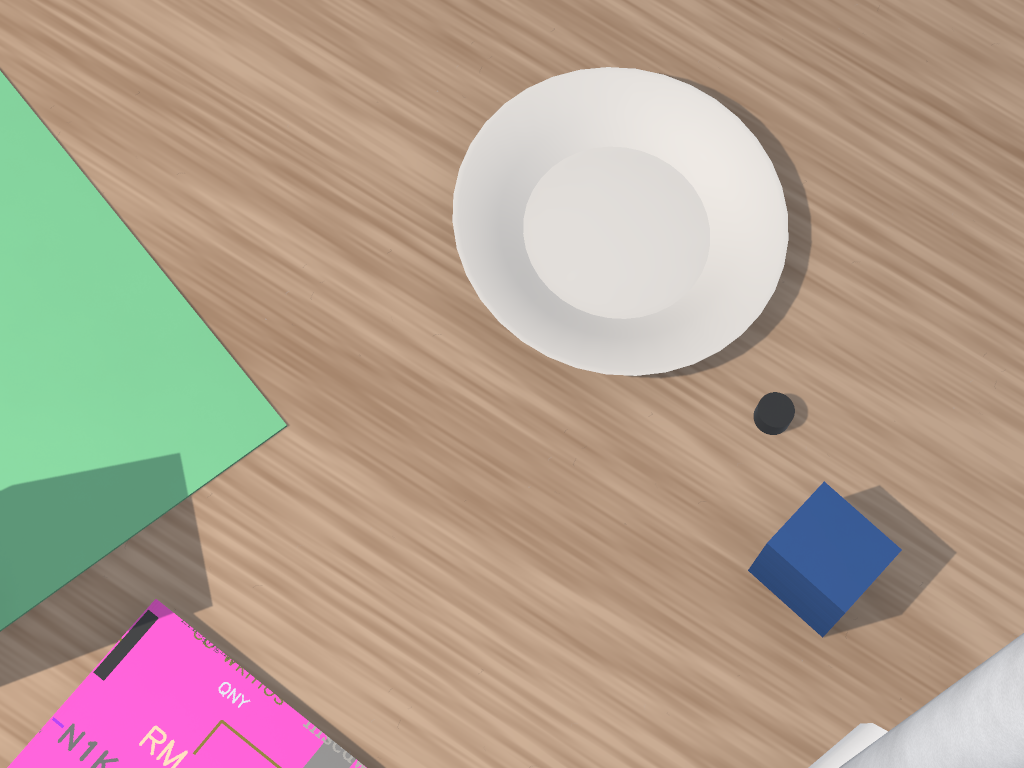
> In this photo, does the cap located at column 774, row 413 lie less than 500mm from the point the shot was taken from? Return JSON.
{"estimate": false}
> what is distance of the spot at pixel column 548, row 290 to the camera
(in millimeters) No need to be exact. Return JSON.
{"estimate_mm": 1105}
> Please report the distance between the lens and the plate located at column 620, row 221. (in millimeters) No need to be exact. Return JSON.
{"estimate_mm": 1122}
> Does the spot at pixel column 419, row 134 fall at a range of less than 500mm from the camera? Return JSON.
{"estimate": false}
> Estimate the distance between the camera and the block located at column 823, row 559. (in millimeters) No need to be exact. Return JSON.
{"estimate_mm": 1020}
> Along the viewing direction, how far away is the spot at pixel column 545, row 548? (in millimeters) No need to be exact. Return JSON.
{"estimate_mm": 1061}
